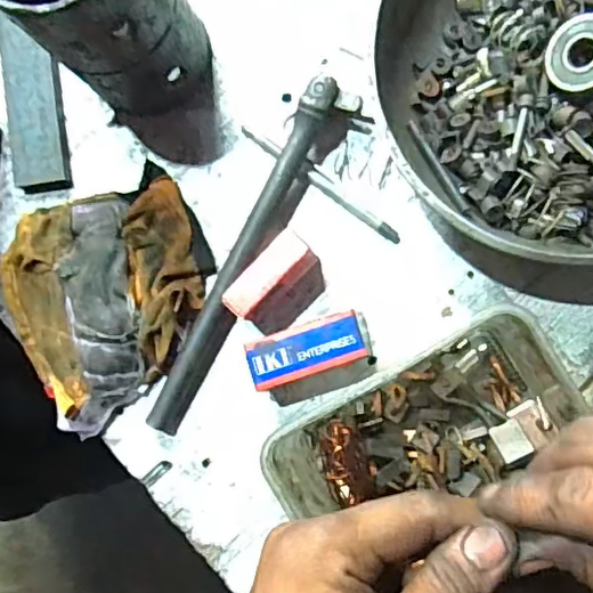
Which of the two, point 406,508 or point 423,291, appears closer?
point 406,508

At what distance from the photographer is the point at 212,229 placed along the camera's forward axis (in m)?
0.45

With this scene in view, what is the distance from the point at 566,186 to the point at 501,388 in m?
0.13

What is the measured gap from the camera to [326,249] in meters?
0.44

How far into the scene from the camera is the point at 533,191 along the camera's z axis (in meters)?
0.39

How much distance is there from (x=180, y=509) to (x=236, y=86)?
0.975 ft

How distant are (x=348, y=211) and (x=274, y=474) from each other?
19.6cm

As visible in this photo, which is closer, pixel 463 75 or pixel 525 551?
pixel 525 551

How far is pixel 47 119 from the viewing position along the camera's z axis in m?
0.48

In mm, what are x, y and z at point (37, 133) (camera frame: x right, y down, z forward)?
(-181, -114, 484)

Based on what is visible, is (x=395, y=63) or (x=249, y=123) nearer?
(x=395, y=63)

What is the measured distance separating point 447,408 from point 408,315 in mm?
68

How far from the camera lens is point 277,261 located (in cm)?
40.3

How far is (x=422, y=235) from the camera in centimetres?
42.5

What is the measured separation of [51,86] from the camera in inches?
18.94

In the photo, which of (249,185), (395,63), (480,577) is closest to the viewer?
(480,577)

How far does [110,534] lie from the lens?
1.59 meters

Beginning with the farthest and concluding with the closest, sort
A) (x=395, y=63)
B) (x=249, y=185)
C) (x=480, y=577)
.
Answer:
1. (x=249, y=185)
2. (x=395, y=63)
3. (x=480, y=577)

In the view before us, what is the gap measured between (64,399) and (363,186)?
0.25 meters

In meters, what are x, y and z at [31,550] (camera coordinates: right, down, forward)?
(-0.588, 0.574, 1.476)

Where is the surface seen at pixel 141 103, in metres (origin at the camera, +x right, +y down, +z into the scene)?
(-0.105, -0.134, 0.467)

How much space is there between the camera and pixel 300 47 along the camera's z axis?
0.46 metres

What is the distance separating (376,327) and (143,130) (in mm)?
217
